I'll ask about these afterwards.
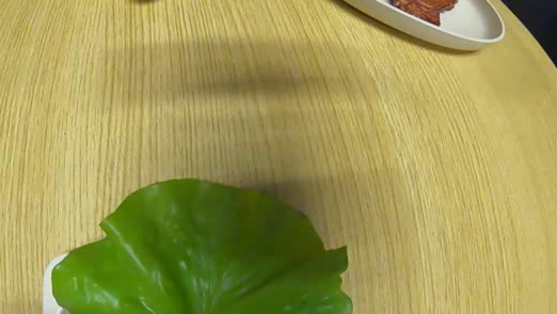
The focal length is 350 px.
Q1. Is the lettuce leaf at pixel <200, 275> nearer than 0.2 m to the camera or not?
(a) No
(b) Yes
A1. b

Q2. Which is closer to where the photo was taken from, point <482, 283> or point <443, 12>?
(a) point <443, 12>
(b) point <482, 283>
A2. b

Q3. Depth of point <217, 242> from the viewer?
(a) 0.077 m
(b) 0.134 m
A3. b

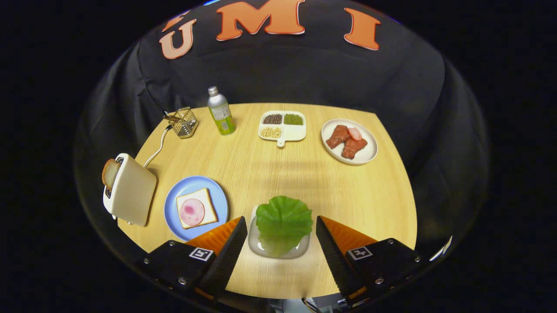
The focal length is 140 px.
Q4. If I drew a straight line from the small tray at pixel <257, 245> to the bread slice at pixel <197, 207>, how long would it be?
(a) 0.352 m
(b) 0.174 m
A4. b

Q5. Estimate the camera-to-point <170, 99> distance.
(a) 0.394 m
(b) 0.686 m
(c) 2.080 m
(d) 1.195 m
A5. b

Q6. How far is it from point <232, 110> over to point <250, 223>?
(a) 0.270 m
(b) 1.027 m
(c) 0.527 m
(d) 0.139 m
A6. c

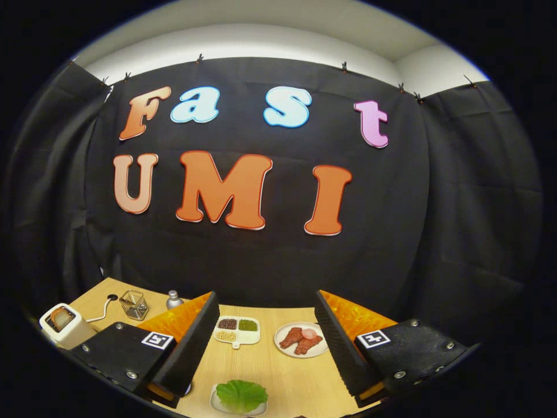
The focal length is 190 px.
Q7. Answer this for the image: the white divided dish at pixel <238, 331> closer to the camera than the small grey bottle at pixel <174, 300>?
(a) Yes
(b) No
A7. b

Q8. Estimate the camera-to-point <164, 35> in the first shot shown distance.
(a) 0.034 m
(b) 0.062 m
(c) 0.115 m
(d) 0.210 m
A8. d

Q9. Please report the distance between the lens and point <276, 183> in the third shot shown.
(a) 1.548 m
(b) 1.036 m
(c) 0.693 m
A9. c

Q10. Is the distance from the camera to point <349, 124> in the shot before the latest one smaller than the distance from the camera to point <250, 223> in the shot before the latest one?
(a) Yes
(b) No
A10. b

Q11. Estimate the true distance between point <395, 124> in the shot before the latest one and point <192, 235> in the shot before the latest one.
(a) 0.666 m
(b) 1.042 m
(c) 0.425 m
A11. b

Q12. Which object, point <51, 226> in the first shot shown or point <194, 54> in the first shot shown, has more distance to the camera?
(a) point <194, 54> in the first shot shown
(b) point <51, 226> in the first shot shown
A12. a

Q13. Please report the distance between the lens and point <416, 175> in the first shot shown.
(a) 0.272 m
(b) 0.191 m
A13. b

